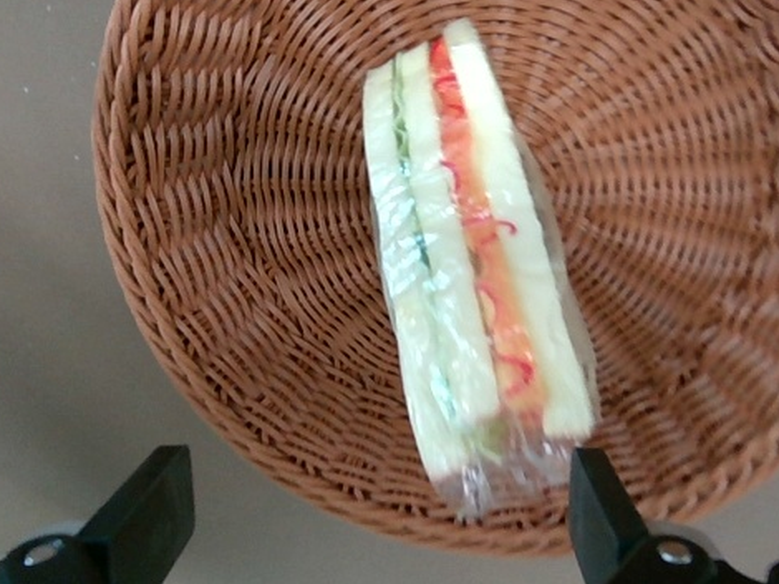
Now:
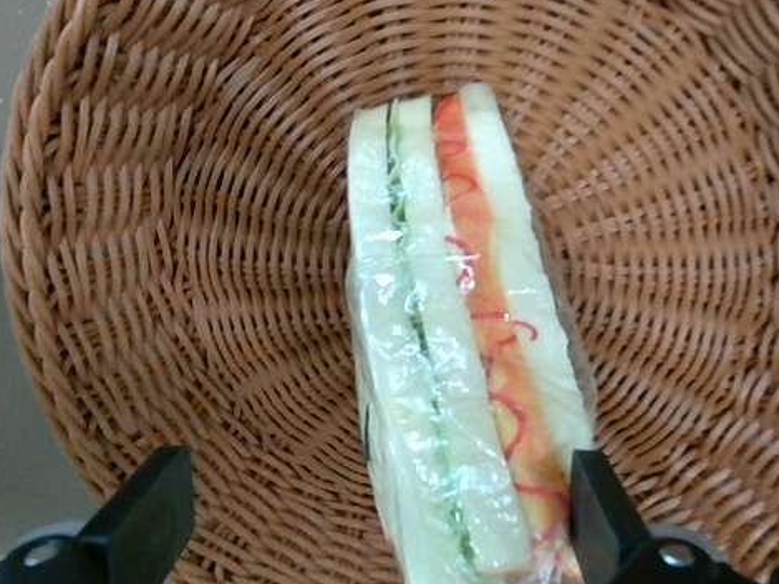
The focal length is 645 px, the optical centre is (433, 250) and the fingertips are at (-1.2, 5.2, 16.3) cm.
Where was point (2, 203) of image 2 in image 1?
[106, 229]
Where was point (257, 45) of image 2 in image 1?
[270, 45]
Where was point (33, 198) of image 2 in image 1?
[129, 218]
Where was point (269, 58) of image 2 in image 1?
[282, 53]
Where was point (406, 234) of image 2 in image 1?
[409, 165]
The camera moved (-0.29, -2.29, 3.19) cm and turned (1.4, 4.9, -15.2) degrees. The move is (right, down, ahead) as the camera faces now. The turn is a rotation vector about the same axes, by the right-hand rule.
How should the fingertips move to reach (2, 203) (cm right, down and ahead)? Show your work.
In image 1: (106, 229)
Lens distortion: small
Corrected for the turn = (106, 229) rotated by (-1.4, -4.9, 15.2) degrees = (51, 148)
Disparity in y = 148 - 203 = -55 px
Pixels from centre = 148 - 250 = -102 px
Depth = (focal length * move down - pixels from centre * move ahead) / disparity = (645 * (-2.29) - (-102) * 3.19) / (-55) = (-1477.05 - (-325.38)) / (-55) = -1151.67 / (-55) = 20.9 cm
Right of the camera: about -14.2 cm
Down from the camera: about -1.6 cm
From the fingertips = (right, down, depth) - fingertips = (-14.2, -1.6, 20.9) - (-1.2, 5.2, 16.3) = (-13.0, -6.8, 4.6) cm
Would the fingertips close on that exact spot? no
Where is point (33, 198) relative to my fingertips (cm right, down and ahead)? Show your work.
In image 1: (129, 218)
Lens distortion: small
Corrected for the turn = (129, 218) rotated by (-1.4, -4.9, 15.2) degrees = (78, 143)
Disparity in y = 143 - 198 = -55 px
Pixels from centre = 143 - 250 = -107 px
Depth = (focal length * move down - pixels from centre * move ahead) / disparity = (645 * (-2.29) - (-107) * 3.19) / (-55) = (-1477.05 - (-341.33)) / (-55) = -1135.72 / (-55) = 20.6 cm
Right of the camera: about -12.9 cm
Down from the camera: about -1.7 cm
From the fingertips = (right, down, depth) - fingertips = (-12.9, -1.7, 20.6) - (-1.2, 5.2, 16.3) = (-11.7, -6.9, 4.3) cm
Would the fingertips close on that exact spot? no
